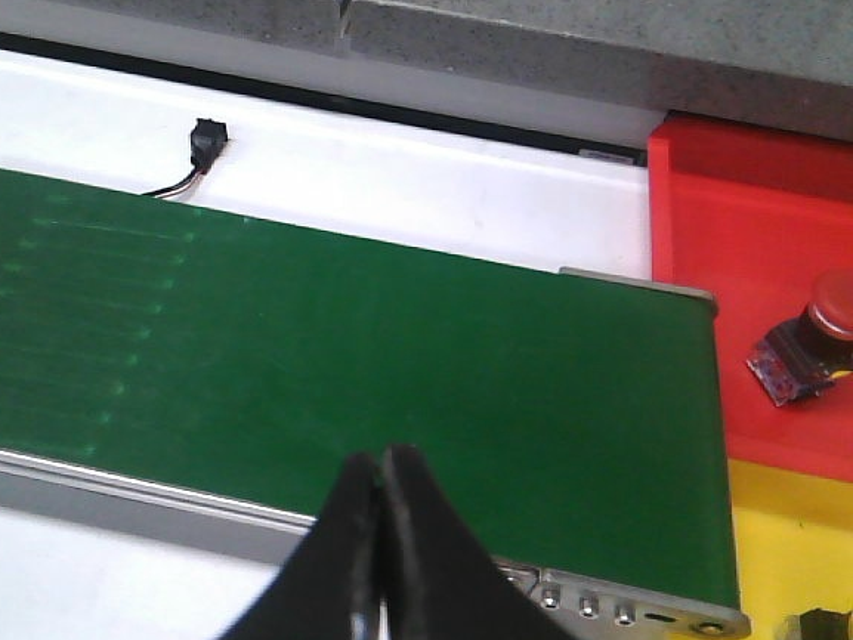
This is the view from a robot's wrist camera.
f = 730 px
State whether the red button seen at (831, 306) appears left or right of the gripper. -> right
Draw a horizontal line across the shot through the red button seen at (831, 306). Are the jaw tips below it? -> yes
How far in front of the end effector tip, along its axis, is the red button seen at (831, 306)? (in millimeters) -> 236mm
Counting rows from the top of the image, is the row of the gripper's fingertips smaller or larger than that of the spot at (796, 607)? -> smaller
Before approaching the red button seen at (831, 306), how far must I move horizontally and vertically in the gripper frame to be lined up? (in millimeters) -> right by 216mm; down by 53mm
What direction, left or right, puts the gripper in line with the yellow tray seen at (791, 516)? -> right
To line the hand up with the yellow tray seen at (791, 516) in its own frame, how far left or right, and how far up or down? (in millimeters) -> right by 203mm; down by 155mm
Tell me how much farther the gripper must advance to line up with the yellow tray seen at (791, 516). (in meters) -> 0.210m
